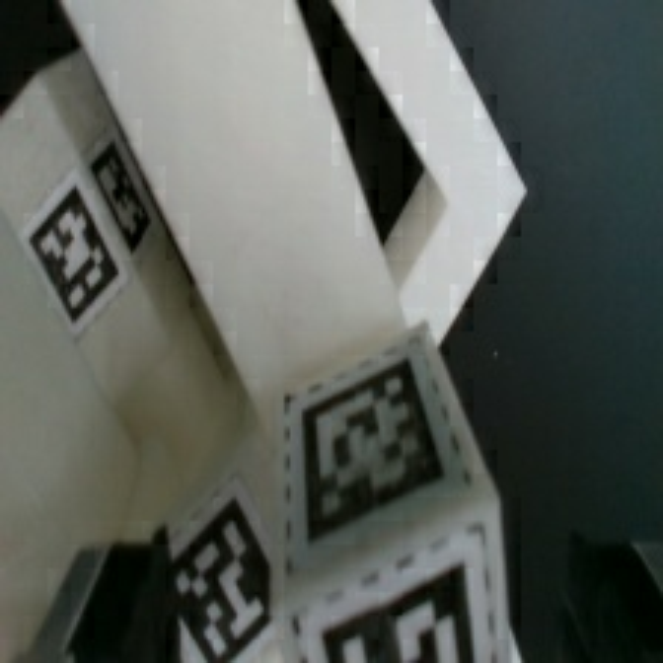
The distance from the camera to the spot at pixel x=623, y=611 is 0.069 m.
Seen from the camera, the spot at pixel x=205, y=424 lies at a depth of 0.172 m.
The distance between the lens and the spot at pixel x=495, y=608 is 0.069 m.
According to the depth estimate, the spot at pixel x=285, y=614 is 0.065 m from the camera.
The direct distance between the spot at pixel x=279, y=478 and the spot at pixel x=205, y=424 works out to 0.100 m.
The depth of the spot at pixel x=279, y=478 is 0.079 m.
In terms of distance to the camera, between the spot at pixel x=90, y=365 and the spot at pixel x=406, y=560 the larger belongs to the spot at pixel x=90, y=365.
